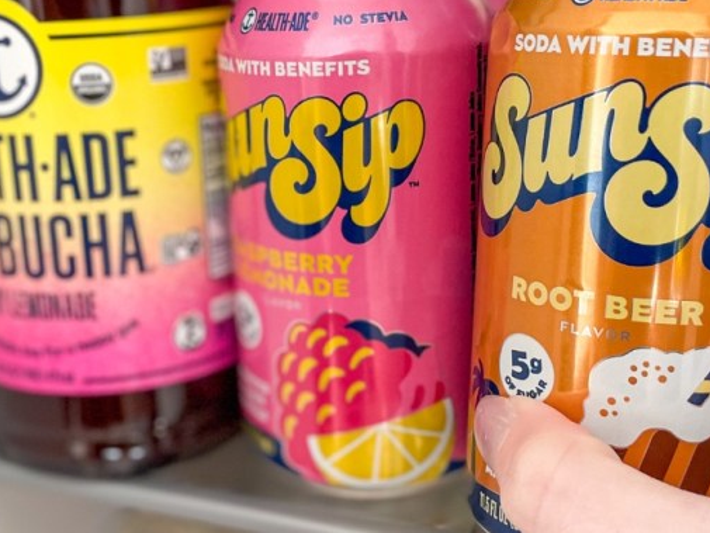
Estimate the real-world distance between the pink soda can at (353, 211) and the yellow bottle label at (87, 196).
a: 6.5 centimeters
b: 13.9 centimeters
a
